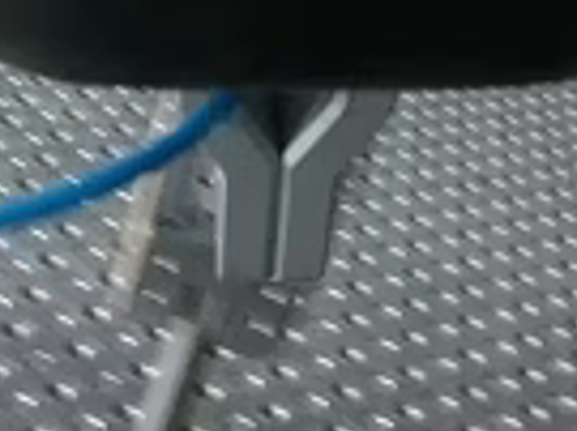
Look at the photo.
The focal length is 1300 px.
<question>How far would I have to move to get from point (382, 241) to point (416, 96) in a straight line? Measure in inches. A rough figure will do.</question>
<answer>6 inches</answer>
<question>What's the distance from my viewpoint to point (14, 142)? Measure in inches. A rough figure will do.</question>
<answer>18 inches</answer>
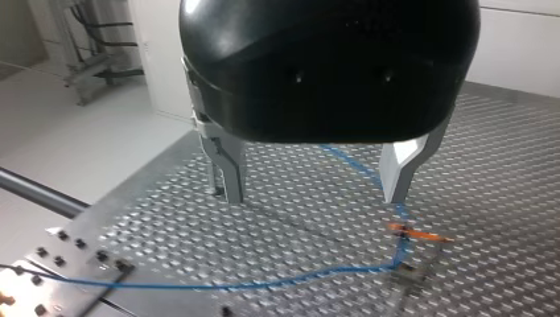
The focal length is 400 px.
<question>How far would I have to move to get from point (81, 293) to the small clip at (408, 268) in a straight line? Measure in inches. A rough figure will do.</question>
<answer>13 inches</answer>
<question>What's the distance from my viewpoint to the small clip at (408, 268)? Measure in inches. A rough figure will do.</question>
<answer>12 inches</answer>
